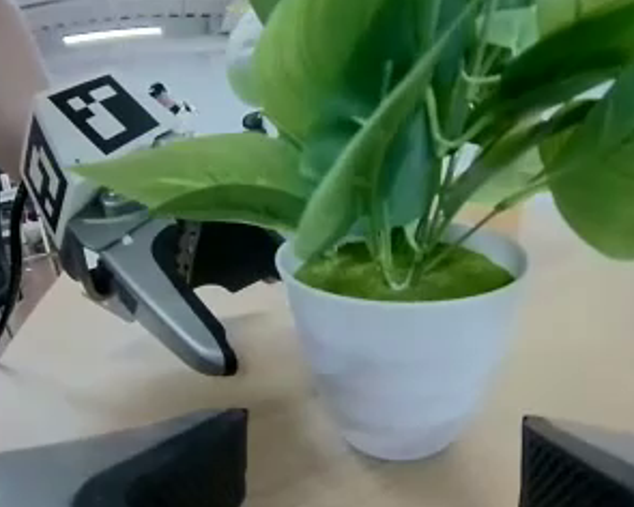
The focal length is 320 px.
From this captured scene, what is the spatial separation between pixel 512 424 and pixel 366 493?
8.4 cm

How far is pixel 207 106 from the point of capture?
15.504 feet

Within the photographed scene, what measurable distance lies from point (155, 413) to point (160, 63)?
5556 mm

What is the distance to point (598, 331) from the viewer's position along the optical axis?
18.9cm

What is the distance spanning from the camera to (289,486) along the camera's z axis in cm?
12.8

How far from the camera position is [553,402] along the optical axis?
0.460 ft

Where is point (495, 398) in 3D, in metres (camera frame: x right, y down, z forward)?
(0.098, 0.083, 0.156)

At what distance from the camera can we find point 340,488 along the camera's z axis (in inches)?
4.86

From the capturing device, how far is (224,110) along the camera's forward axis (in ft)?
15.62

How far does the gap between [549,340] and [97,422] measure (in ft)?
1.00

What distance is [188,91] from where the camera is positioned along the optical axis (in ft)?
15.09

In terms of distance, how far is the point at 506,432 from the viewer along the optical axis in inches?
5.19

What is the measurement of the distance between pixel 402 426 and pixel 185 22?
19.356 feet

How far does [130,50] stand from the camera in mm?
4133

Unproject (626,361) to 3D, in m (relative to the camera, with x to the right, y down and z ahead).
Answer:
(0.205, 0.075, 0.152)

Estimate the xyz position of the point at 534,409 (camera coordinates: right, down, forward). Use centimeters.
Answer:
(11.5, 8.6, 14.0)

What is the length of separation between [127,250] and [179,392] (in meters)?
0.10
